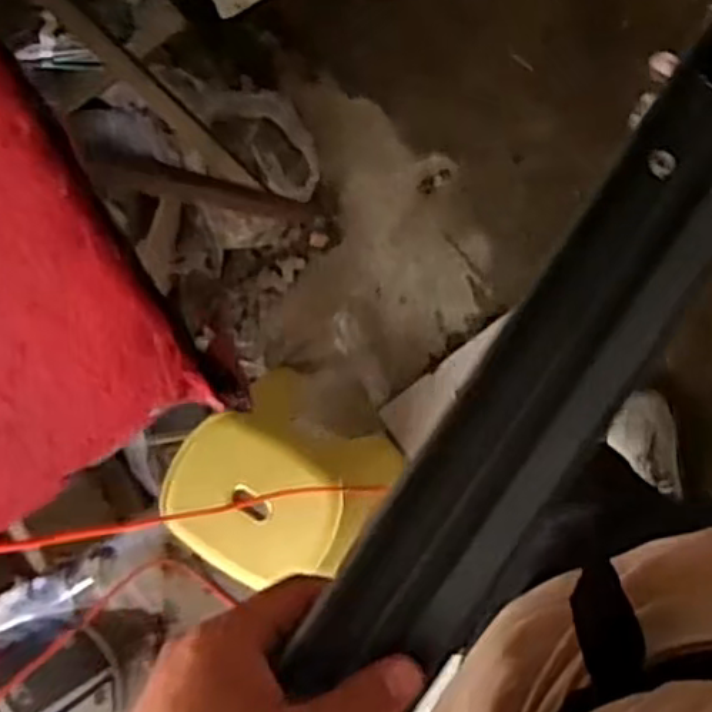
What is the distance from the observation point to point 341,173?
1538mm

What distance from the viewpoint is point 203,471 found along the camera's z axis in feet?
4.557

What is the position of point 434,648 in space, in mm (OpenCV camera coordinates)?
(39, 130, 423)

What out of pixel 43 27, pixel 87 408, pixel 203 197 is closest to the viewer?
pixel 87 408

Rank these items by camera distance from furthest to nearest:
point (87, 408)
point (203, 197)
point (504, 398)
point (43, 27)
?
1. point (203, 197)
2. point (43, 27)
3. point (87, 408)
4. point (504, 398)

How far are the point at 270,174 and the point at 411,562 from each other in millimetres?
1192

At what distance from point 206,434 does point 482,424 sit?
1.041 meters

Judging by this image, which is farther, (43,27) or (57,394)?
(43,27)

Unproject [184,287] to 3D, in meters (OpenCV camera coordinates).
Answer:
(-0.268, -0.121, 1.536)

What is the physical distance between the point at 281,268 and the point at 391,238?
0.645 feet

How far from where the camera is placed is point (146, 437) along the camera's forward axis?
1.569m

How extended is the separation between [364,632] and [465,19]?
1289 mm

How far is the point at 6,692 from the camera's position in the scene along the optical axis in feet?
4.696

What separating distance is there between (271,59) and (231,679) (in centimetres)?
131.5

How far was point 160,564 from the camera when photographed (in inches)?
63.47

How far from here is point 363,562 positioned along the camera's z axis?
405 millimetres

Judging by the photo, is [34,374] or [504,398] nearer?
[504,398]

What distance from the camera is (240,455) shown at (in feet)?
4.505

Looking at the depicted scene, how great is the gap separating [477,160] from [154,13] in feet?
1.788

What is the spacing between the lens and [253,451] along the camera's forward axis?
137.0 centimetres

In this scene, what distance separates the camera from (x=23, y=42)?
4.195 ft

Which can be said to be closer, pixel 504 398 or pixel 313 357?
pixel 504 398

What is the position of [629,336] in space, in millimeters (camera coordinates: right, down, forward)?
(120, -9, 376)
